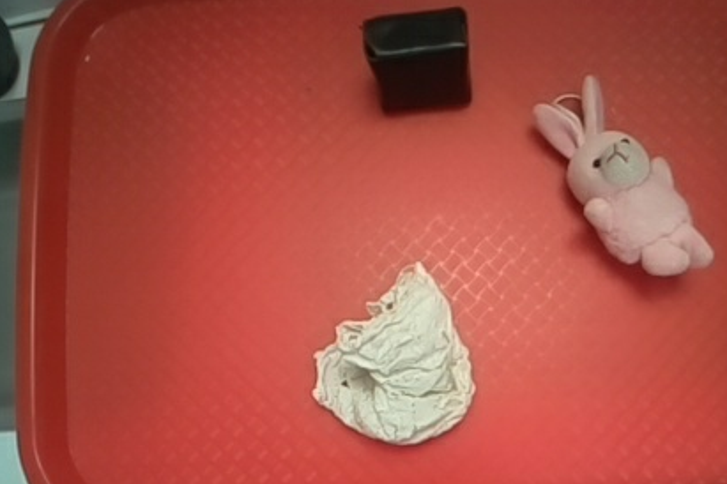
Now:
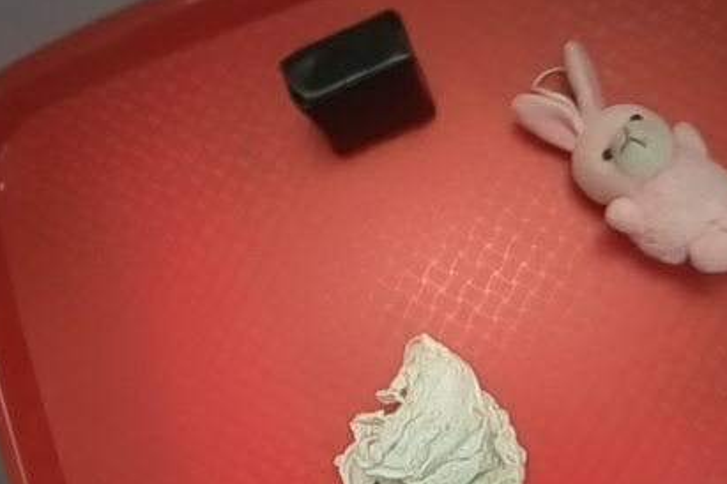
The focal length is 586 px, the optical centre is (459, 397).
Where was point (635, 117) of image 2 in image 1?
[625, 140]
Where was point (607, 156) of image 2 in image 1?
[596, 164]
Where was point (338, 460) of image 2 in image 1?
[318, 354]
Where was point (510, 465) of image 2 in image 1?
[460, 389]
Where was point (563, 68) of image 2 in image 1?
[579, 95]
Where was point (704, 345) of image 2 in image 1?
[638, 339]
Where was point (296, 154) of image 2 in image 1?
[349, 102]
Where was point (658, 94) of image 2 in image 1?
[648, 136]
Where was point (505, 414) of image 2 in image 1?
[466, 350]
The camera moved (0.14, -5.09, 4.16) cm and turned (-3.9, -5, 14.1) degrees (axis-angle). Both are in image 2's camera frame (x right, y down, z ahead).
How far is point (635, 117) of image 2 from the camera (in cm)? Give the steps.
Match in image 1: (625, 140)
Lens distortion: small
With the camera's turn undone = (625, 140) rotated by (3.9, 5, -14.1) degrees = (611, 42)
Disparity in y = 42 - 117 = -75 px
Pixels from centre = 42 - 397 = -355 px
Depth = (focal length · move down - pixels from centre · move ahead) / disparity = (586 · (-5.09) - (-355) · 4.16) / (-75) = (-2982.74 - (-1476.8)) / (-75) = -1505.94 / (-75) = 20.1 cm
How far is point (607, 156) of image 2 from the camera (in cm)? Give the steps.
Match in image 1: (596, 164)
Lens distortion: small
With the camera's turn undone = (596, 164) rotated by (3.9, 5, -14.1) degrees = (586, 77)
Disparity in y = 77 - 156 = -79 px
Pixels from centre = 77 - 397 = -320 px
Depth = (focal length · move down - pixels from centre · move ahead) / disparity = (586 · (-5.09) - (-320) · 4.16) / (-79) = (-2982.74 - (-1331.2)) / (-79) = -1651.54 / (-79) = 20.9 cm
